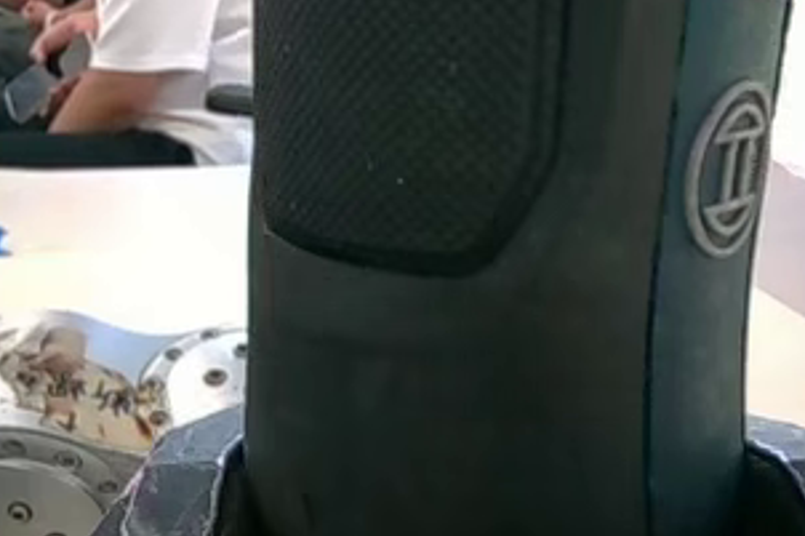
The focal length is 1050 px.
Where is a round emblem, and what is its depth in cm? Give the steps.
Pixel: (731, 150)
Opposite edges: (718, 257), (734, 87)
Span in the image = √((734 - 718)² + (257 - 87)²) = 171 px
Actual span ≈ 1.1 cm
Distance from the camera = focal length × actual span / span in the image = 1050 × 1.1 / 171 = 6.8 cm
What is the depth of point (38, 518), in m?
0.247
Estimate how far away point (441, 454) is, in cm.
6.8
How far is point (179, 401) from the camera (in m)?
0.249
